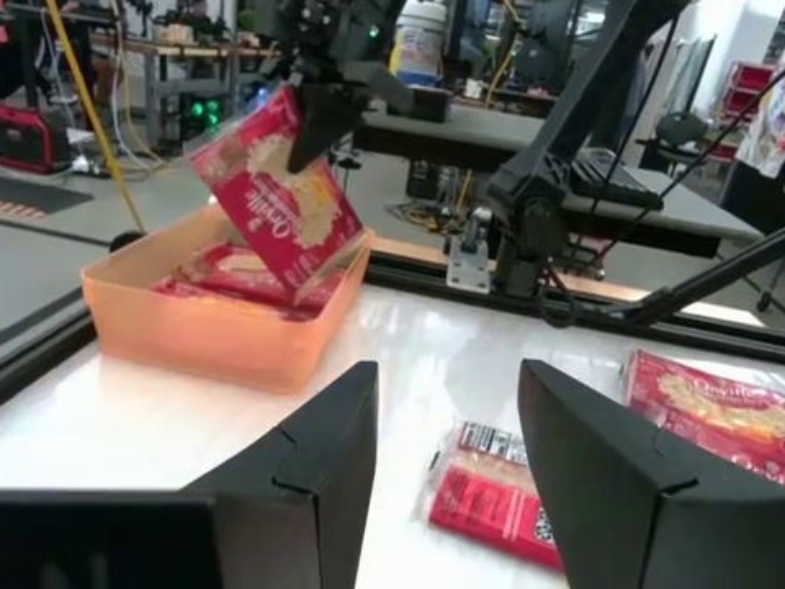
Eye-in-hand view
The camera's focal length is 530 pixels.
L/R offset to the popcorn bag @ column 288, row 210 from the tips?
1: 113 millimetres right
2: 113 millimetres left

2

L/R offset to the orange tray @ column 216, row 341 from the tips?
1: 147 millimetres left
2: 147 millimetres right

1

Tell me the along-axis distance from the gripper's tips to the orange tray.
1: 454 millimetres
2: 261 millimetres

2

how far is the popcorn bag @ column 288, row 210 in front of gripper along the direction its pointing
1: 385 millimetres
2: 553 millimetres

1

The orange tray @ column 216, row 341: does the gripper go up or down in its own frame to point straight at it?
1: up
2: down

2

